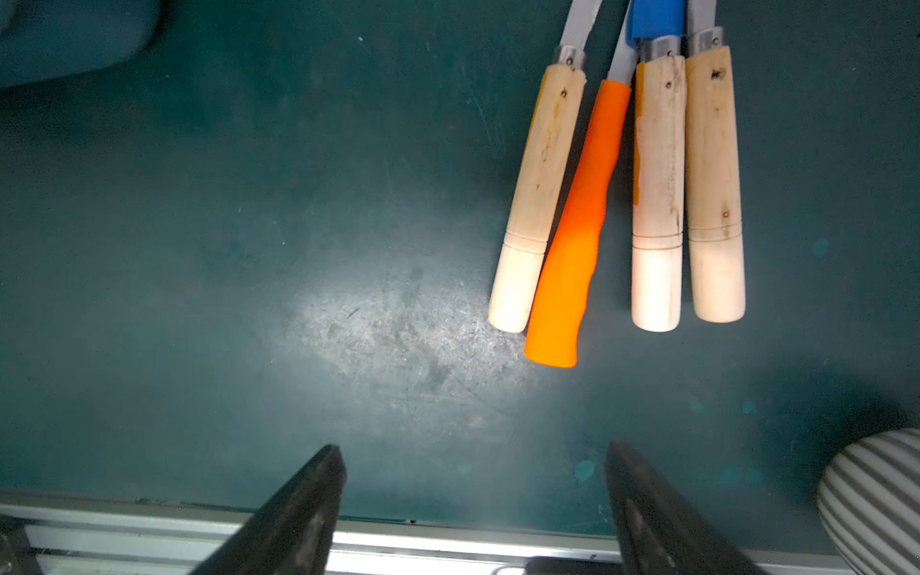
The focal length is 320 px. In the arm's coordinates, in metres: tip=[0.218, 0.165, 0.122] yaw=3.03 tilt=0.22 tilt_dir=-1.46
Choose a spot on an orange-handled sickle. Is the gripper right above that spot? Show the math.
Orange-handled sickle: at (560, 302)
Spot straight below the gripper: (472, 324)
Error right in the picture ≈ 0.049 m
Error up in the picture ≈ 0.021 m
Picture right, in the arm's axes = (cos(yaw), sin(yaw)) = (cos(3.03), sin(3.03)) = (-0.994, 0.111)
Picture up, in the arm's axes = (-sin(yaw), cos(yaw)) = (-0.111, -0.994)
Move = error right × picture right + error up × picture up = 0.049 × (-0.994, 0.111) + 0.021 × (-0.111, -0.994) = (-0.051, -0.015) m
New position = tip + move = (0.218, 0.165) + (-0.051, -0.015) = (0.167, 0.150) m
Length of the move = √((-0.051)² + (-0.015)²) = 0.053 m
Lined up (within 0.02 m)? 0.053 ≥ 0.02, so no
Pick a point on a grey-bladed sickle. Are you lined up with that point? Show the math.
Grey-bladed sickle: at (624, 54)
Spot straight below the gripper: (472, 324)
Error right in the picture ≈ 0.074 m
Error up in the picture ≈ 0.137 m
Picture right, in the arm's axes = (cos(yaw), sin(yaw)) = (cos(3.03), sin(3.03)) = (-0.994, 0.111)
Picture up, in the arm's axes = (-sin(yaw), cos(yaw)) = (-0.111, -0.994)
Move = error right × picture right + error up × picture up = 0.074 × (-0.994, 0.111) + 0.137 × (-0.111, -0.994) = (-0.089, -0.128) m
New position = tip + move = (0.218, 0.165) + (-0.089, -0.128) = (0.129, 0.037) m
Length of the move = √((-0.089)² + (-0.128)²) = 0.156 m
Lined up (within 0.02 m)? 0.156 ≥ 0.02, so no
